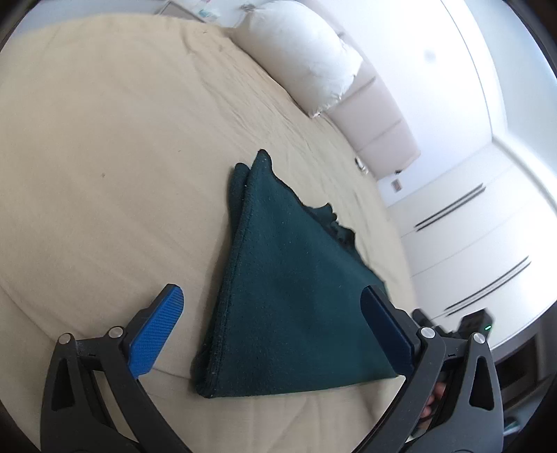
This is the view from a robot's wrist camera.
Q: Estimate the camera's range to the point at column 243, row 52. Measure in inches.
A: Roughly 28.3 in
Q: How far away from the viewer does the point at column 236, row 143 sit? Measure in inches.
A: Roughly 12.1 in
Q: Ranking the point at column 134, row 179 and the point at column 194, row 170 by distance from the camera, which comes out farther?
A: The point at column 194, row 170
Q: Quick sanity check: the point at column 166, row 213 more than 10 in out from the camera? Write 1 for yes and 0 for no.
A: 0
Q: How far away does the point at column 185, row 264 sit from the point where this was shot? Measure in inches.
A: Roughly 6.2 in
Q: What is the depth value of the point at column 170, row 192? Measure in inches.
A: Roughly 6.9 in
